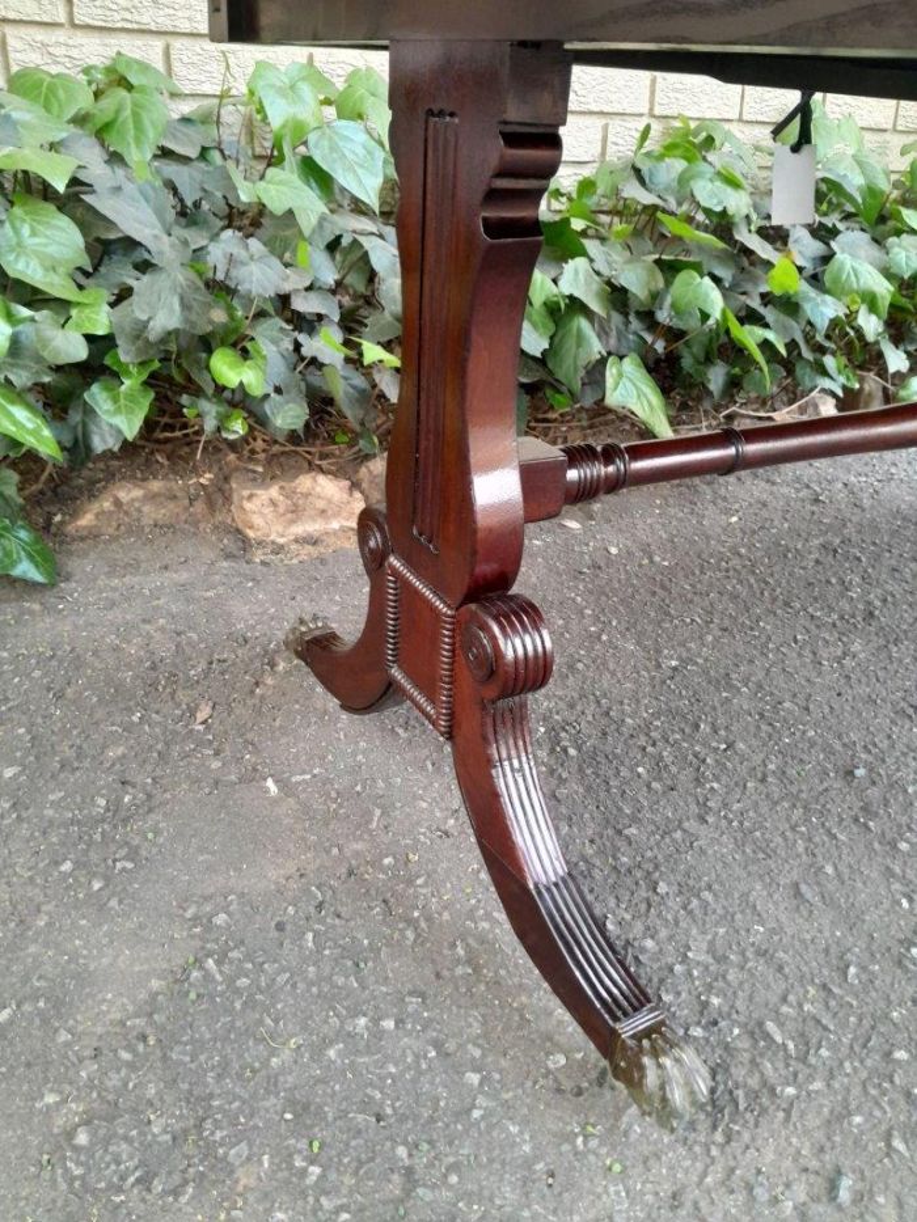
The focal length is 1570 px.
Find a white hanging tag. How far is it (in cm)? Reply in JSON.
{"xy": [793, 186], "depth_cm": 137.1}
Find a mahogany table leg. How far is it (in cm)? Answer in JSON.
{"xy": [480, 514], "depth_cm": 109.0}
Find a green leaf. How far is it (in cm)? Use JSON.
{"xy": [350, 159], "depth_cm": 164.5}
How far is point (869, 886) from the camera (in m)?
1.226
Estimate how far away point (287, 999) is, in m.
1.106
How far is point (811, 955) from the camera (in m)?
1.161
